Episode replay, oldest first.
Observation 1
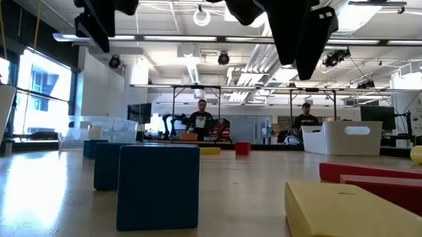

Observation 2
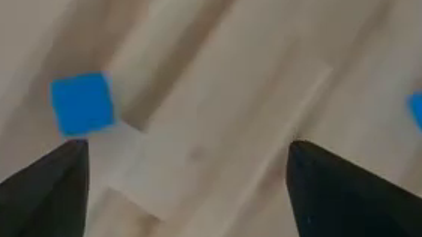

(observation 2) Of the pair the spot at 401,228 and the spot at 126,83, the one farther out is the spot at 126,83.
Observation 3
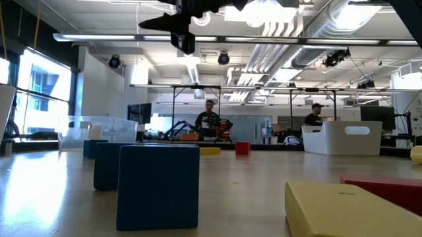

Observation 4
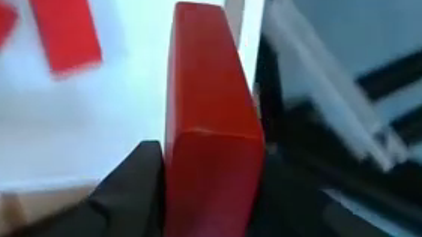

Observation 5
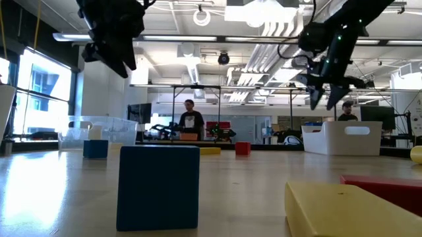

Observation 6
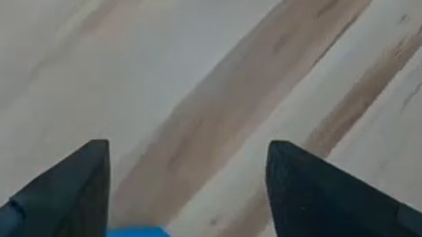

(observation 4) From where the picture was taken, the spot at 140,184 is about 8.1 cm away.
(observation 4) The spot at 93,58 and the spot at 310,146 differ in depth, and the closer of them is the spot at 93,58.
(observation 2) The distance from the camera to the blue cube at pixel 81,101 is 27.6 cm.
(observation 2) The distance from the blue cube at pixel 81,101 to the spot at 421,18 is 26.2 cm.
